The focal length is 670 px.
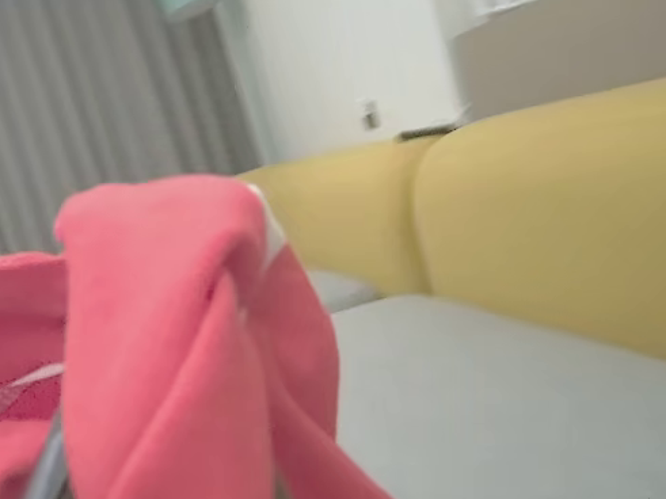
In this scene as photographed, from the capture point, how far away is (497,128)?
1.40 m

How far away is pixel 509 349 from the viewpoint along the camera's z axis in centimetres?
112.4

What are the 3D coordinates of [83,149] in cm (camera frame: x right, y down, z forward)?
(-128.1, -53.1, 329.9)

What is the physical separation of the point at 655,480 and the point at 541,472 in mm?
98

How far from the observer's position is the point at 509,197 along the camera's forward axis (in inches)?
51.43

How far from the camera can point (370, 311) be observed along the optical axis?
1.50 metres

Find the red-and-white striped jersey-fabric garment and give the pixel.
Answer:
(162, 361)

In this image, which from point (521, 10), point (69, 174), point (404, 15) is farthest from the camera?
point (69, 174)

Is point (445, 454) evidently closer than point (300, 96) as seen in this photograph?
Yes

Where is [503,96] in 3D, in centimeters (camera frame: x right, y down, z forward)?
(39.4, -36.6, 176.3)

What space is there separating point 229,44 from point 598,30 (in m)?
2.40

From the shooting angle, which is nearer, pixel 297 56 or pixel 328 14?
pixel 328 14

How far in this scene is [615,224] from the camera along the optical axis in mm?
1092

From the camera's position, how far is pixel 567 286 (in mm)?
1223

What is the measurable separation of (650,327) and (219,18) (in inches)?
118.16

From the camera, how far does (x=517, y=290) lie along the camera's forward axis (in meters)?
1.35

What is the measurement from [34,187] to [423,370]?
273.5 centimetres

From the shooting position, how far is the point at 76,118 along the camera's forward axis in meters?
3.28
